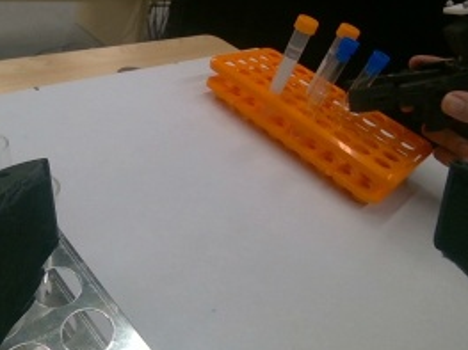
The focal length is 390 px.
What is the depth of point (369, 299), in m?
0.29
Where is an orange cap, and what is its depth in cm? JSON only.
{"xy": [305, 25], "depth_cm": 36.9}
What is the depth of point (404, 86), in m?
0.36
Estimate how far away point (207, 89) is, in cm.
48.8
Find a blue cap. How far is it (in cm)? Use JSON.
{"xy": [347, 45], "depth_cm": 35.5}
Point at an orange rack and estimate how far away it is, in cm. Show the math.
Pixel: (360, 148)
Edges: (210, 62), (404, 177)
Span in pixels = sqrt((404 - 210)^2 + (177 - 62)^2) = 226 px
Actual span: about 23.9 cm
Distance from the camera = focal length * actual span / span in pixels = 390 * 23.9 / 226 = 41.2 cm
